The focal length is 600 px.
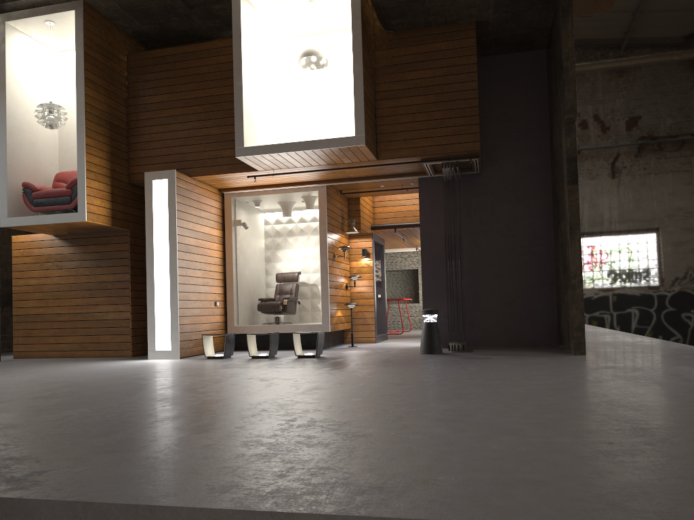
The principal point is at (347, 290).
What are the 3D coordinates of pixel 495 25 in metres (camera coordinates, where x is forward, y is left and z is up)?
(9.35, -2.32, 4.13)

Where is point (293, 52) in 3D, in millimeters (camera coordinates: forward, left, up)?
(10699, 948, 4238)

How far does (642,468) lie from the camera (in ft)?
8.36

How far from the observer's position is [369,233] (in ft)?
41.2

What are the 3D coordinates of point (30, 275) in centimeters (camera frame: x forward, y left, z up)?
(1096, 577, 27)

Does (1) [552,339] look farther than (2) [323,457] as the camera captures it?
Yes

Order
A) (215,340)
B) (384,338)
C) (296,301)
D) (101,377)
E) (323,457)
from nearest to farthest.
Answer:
(323,457)
(101,377)
(215,340)
(296,301)
(384,338)

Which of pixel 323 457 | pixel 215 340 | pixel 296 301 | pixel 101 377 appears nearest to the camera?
pixel 323 457

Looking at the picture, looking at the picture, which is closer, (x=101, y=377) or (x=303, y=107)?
(x=101, y=377)

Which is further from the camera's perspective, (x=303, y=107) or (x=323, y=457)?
(x=303, y=107)

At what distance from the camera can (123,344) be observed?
34.4 feet

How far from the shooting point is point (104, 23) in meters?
10.0

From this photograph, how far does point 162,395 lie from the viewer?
17.6 ft

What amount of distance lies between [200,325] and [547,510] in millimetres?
8979

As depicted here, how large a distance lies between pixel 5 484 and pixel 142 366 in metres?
6.03

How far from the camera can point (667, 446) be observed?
9.55 feet

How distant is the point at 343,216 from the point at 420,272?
8.32m

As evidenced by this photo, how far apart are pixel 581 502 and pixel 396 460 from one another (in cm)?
90

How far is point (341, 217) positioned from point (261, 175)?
247 cm

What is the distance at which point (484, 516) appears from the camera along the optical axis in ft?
6.61

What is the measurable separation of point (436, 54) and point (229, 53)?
350 centimetres

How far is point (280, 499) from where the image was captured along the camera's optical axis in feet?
7.45

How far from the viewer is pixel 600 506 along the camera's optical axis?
2.09 metres
